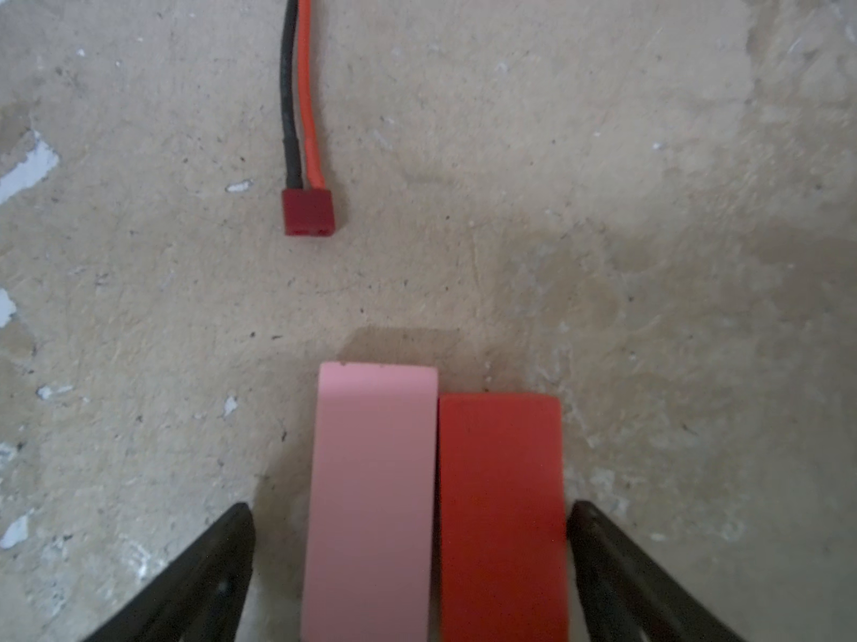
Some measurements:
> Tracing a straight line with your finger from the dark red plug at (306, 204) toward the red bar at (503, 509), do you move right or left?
Right
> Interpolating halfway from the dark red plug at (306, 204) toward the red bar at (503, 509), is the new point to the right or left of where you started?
Right
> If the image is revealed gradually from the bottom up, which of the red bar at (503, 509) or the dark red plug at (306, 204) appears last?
The dark red plug
